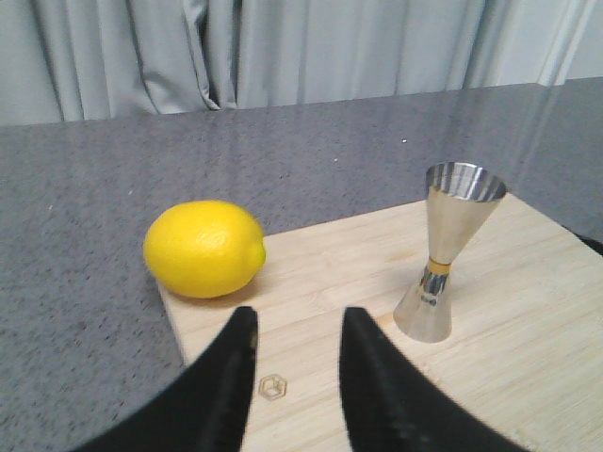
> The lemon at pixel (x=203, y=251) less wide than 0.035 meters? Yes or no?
No
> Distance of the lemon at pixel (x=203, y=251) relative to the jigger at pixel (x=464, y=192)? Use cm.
16.7 centimeters
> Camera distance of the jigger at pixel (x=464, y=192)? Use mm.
285 millimeters
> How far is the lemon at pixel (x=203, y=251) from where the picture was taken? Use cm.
29.9 centimeters
